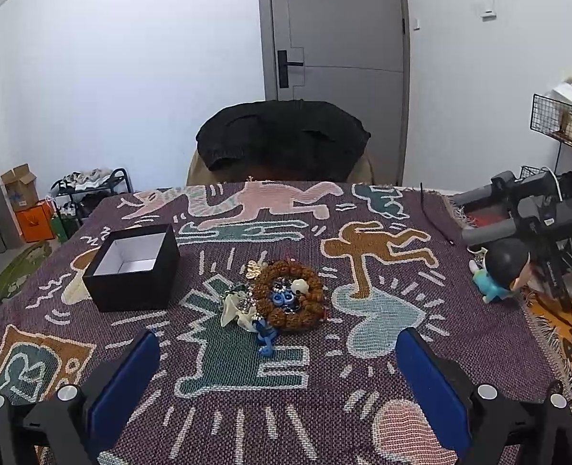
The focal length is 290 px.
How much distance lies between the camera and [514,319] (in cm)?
28.0

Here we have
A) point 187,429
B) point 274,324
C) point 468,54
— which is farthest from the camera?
point 468,54

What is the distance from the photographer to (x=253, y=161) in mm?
774

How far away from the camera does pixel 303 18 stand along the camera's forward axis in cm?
138.8

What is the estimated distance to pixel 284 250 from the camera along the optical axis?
43.9cm

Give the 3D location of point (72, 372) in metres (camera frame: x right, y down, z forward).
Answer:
(-0.241, 0.155, 0.239)

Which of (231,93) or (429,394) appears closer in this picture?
(429,394)

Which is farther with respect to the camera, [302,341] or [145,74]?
[145,74]

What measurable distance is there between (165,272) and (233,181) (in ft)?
1.55

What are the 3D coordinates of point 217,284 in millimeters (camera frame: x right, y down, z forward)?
(-90, 68, 376)

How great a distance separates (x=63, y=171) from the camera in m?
1.83

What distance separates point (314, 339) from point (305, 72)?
1.67m

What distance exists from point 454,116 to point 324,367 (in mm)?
1317

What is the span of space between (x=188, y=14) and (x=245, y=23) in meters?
0.36

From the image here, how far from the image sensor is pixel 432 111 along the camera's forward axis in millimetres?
1337

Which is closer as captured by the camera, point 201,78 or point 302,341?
point 302,341

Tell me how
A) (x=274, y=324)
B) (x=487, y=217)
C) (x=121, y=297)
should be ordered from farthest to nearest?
1. (x=487, y=217)
2. (x=121, y=297)
3. (x=274, y=324)

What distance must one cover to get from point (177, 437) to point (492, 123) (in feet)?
4.05

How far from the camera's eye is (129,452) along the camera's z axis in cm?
17.4

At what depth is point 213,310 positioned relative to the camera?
1.094 ft

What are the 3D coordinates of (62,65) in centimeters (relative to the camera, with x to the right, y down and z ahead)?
(-159.2, -124.6, 140.0)

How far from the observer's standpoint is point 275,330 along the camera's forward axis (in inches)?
11.74

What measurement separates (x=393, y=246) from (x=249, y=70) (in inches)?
61.02
